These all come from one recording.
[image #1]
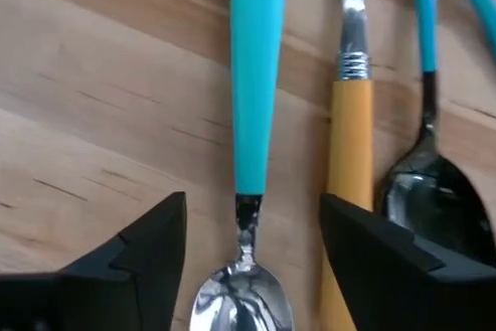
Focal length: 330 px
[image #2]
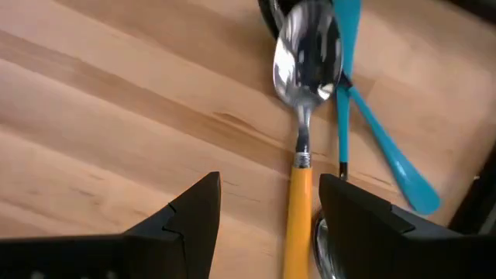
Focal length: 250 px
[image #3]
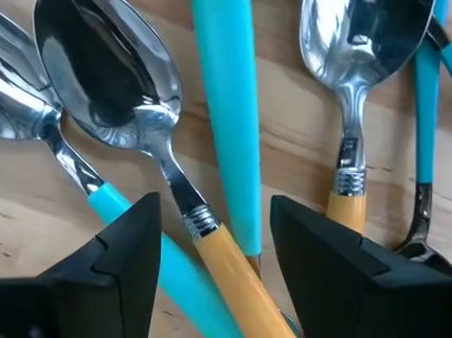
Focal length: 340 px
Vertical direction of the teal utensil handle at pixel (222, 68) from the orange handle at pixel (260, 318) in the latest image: up
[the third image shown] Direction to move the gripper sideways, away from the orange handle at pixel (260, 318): left.
